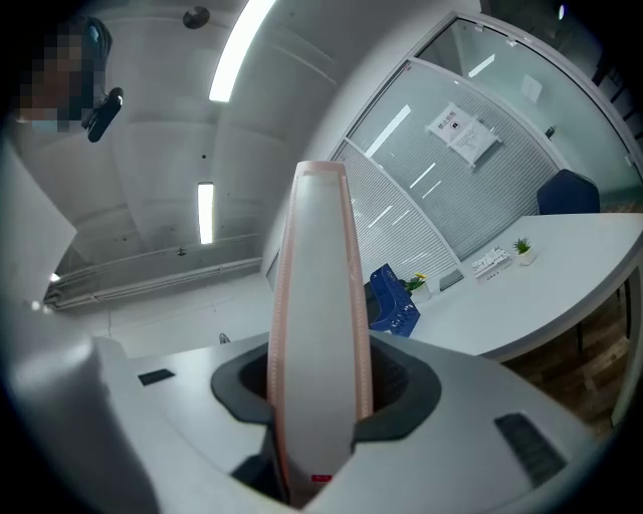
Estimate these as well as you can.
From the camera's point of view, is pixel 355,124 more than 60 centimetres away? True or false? True.
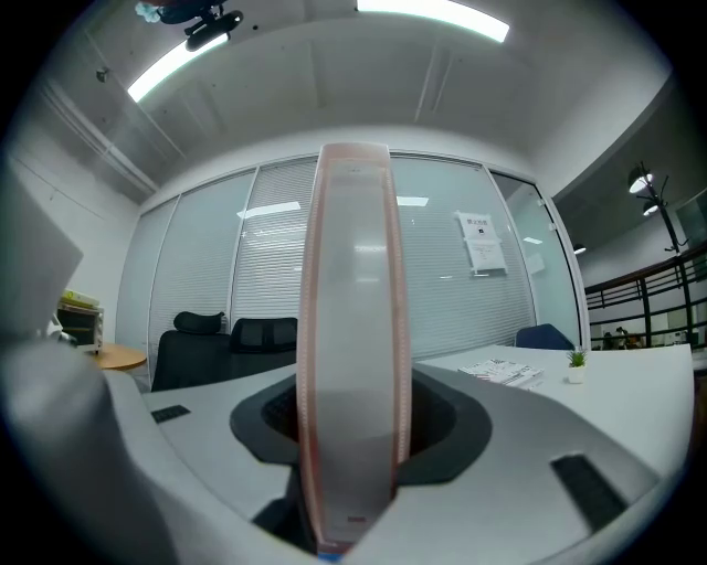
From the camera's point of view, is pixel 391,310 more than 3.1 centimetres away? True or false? True.
